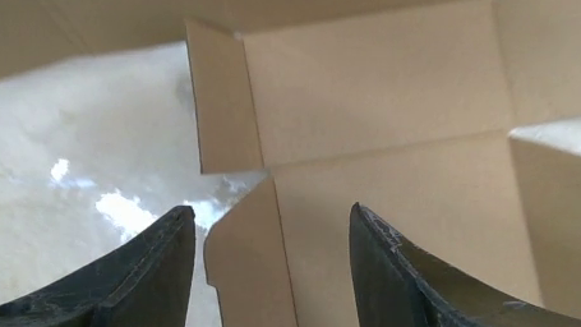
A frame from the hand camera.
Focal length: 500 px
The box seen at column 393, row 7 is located 0.117 m from the end effector's fingertips.
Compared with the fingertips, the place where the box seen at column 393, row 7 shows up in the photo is higher.
